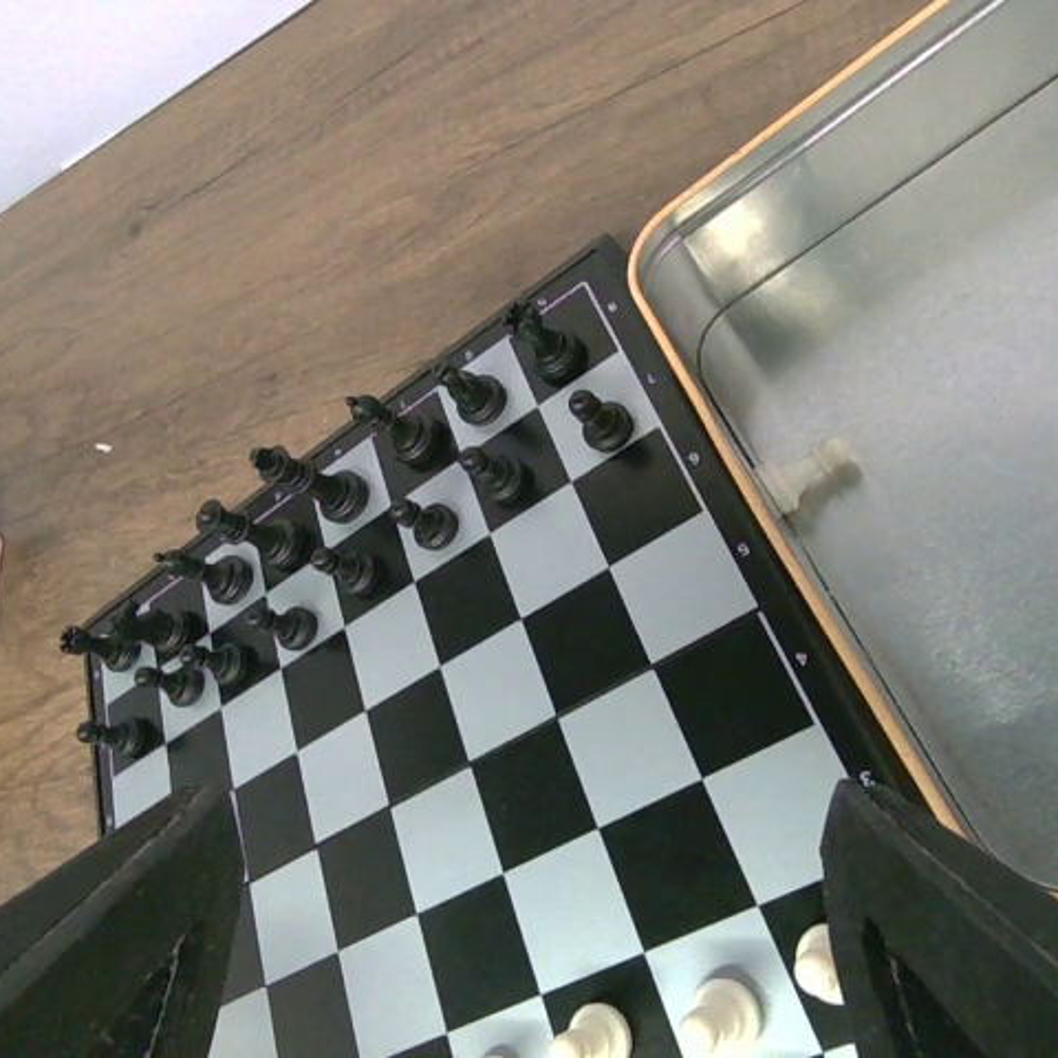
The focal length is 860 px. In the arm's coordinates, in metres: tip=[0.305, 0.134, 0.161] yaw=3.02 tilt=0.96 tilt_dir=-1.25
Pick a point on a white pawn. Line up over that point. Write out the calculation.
White pawn: pixel (724, 1026)
Spot straight below the gripper: (820, 864)
Gap right in the image ~ -0.023 m
Gap up in the image ~ -0.034 m
Image right, in the arm's axes = (cos(yaw), sin(yaw)) = (cos(3.02), sin(3.02)) = (-0.993, 0.121)
Image up, in the arm's axes = (-sin(yaw), cos(yaw)) = (-0.121, -0.993)
Move = gap right * image right + gap up * image up = -0.023 * (-0.993, 0.121) + (-0.034) * (-0.121, -0.993) = (0.027, 0.031) m
Target = tip + move = (0.305, 0.134) + (0.027, 0.031) = (0.332, 0.165) m
Length of the move = sqrt(0.027**2 + 0.031**2) = 0.041 m
Lined up to begin with (within 0.02 m)? 0.041 >= 0.02, so no
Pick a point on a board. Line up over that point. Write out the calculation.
Board: pixel (532, 783)
Spot straight below the gripper: (820, 864)
Gap right in the image ~ -0.076 m
Gap up in the image ~ 0.022 m
Image right, in the arm's axes = (cos(yaw), sin(yaw)) = (cos(3.02), sin(3.02)) = (-0.993, 0.121)
Image up, in the arm's axes = (-sin(yaw), cos(yaw)) = (-0.121, -0.993)
Move = gap right * image right + gap up * image up = -0.076 * (-0.993, 0.121) + 0.022 * (-0.121, -0.993) = (0.073, -0.031) m
Target = tip + move = (0.305, 0.134) + (0.073, -0.031) = (0.378, 0.103) m
Length of the move = sqrt(0.073**2 + (-0.031)**2) = 0.079 m
Lined up to begin with (within 0.02 m)? 0.079 >= 0.02, so no
